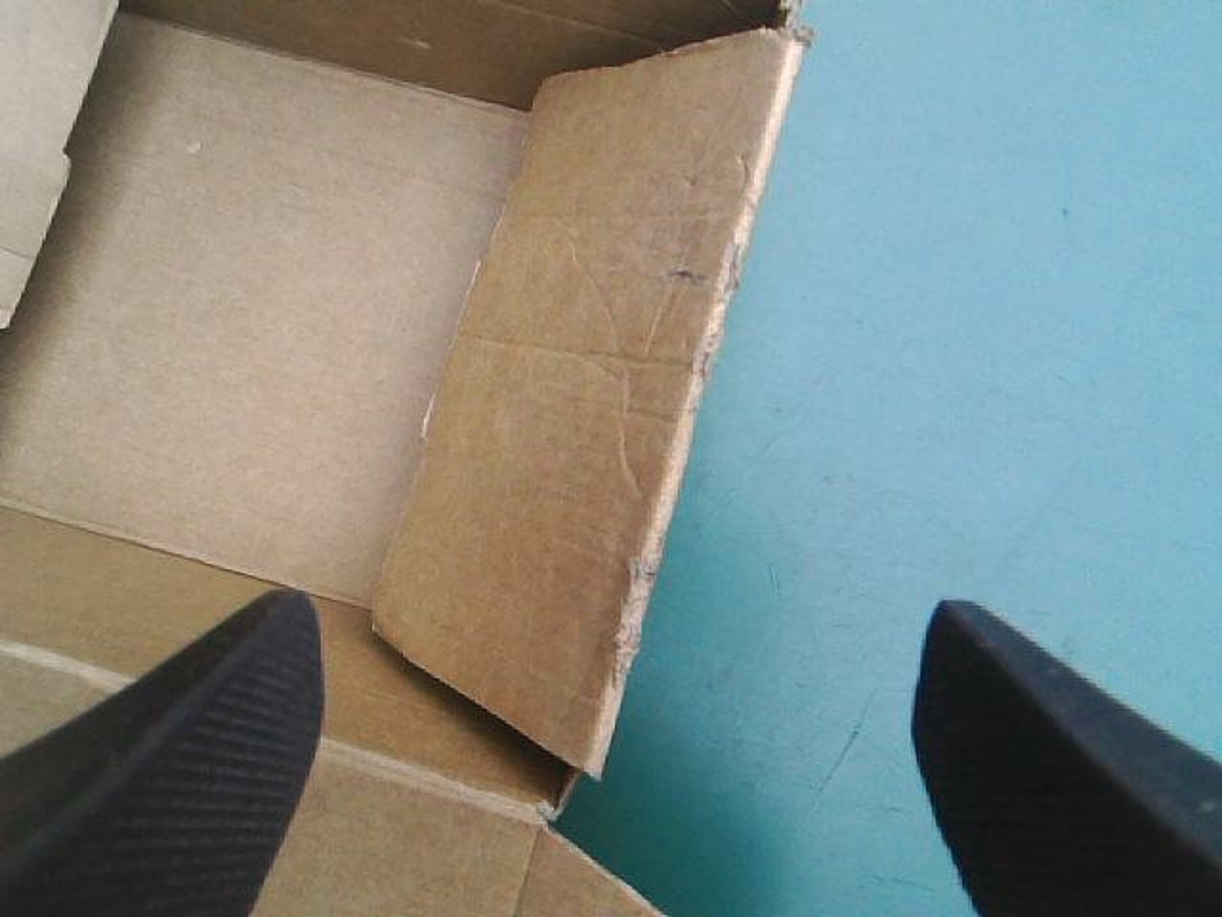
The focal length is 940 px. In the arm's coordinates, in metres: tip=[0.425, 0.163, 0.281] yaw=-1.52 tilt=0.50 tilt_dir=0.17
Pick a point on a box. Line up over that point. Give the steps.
Box: at (363, 314)
Spot straight below the gripper: (636, 619)
Gap right in the image ≈ -0.094 m
Gap up in the image ≈ 0.089 m
Image right, in the arm's axes = (cos(yaw), sin(yaw)) = (cos(-1.52), sin(-1.52)) = (0.051, -0.999)
Image up, in the arm's axes = (-sin(yaw), cos(yaw)) = (0.999, 0.051)
Move = gap right × image right + gap up × image up = -0.094 × (0.051, -0.999) + 0.089 × (0.999, 0.051) = (0.084, 0.098) m
Target = tip + move = (0.425, 0.163) + (0.084, 0.098) = (0.509, 0.261) m
Length of the move = √(0.084² + 0.098²) = 0.129 m
Lined up before the move (within 0.02 m)? 0.129 ≥ 0.02, so no
